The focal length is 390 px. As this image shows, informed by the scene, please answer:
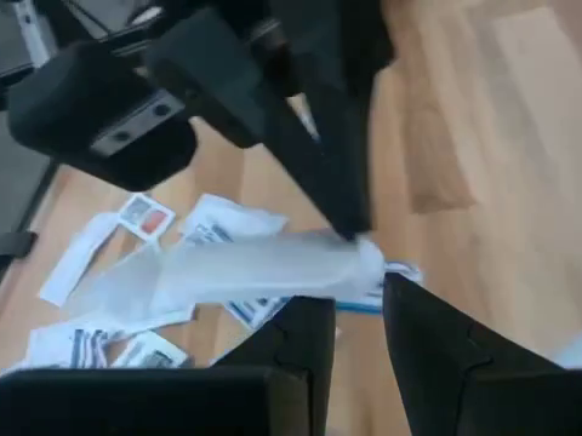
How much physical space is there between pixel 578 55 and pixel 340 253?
0.899 ft

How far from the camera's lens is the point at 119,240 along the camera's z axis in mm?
339

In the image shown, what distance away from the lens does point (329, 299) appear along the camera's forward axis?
8.6cm

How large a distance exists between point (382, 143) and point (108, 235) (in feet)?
0.789

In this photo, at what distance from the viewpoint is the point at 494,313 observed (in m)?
0.197

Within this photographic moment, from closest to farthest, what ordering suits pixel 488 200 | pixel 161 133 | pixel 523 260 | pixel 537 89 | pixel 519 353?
pixel 519 353 < pixel 161 133 < pixel 523 260 < pixel 488 200 < pixel 537 89

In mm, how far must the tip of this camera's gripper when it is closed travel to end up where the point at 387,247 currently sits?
140

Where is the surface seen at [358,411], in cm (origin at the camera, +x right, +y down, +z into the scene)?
(3.5, 9.9, 19.9)

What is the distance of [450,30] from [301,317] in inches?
13.46

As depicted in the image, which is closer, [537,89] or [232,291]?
[232,291]

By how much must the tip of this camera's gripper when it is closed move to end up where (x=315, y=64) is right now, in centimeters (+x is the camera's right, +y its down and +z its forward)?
(-1.2, -6.8, 1.9)

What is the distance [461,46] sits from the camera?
0.314 meters

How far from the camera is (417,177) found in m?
0.261

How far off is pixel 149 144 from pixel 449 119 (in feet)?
0.678

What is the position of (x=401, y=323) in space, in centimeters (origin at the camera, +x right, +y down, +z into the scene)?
(2.5, 2.4, 8.6)

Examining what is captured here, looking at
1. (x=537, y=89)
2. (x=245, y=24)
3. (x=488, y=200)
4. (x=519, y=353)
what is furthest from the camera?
(x=537, y=89)

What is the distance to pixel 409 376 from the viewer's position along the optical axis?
0.081m

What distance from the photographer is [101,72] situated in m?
0.154

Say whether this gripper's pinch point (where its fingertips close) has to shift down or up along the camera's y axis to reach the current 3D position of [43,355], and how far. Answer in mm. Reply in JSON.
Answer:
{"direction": "down", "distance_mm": 80}

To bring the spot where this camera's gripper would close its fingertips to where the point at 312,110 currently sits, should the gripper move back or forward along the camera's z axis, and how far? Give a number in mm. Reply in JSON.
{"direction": "forward", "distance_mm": 20}

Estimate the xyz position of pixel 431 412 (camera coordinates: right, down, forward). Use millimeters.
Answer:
(26, 36, 70)

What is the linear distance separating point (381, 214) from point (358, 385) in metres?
0.107

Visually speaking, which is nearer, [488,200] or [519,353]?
[519,353]

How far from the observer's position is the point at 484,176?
24.3 centimetres

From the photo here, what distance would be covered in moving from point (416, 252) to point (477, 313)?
4.9cm

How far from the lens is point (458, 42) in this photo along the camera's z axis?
0.318 meters

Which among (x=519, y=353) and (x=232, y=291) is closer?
(x=519, y=353)
